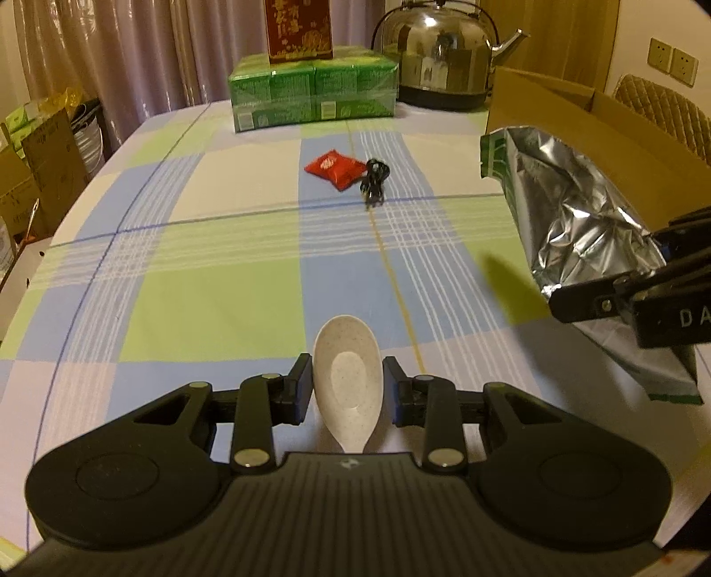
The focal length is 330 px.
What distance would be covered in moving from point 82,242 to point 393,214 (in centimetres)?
36.0

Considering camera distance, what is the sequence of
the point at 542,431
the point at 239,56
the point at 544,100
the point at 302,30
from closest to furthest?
the point at 542,431 → the point at 544,100 → the point at 302,30 → the point at 239,56

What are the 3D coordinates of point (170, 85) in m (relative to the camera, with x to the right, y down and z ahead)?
(-0.778, -0.859, 1.098)

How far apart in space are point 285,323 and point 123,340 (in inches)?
5.19

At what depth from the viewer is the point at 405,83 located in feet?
1.729

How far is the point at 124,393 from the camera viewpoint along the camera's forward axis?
181 mm

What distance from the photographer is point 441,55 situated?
47.7 cm

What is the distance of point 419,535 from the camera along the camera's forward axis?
0.135 ft

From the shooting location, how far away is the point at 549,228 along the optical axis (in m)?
0.139

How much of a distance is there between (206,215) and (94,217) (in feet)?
0.603

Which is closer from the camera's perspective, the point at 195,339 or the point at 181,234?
the point at 195,339

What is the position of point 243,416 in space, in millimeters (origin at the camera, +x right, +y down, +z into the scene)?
(-27, 34, 77)

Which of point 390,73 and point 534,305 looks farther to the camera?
point 390,73

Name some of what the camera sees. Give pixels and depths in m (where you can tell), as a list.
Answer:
- steel kettle [445, 58]: 0.480 m
- bag [573, 231]: 0.130 m
- coiled black cable [376, 182]
- white spoon [348, 377]: 0.151 m
- red sachet [336, 167]: 0.344 m
- box wall [622, 147]

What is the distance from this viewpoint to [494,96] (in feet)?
1.192

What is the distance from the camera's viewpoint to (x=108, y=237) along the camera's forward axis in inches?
11.83

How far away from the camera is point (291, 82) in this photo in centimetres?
42.3

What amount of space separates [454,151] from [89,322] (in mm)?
468
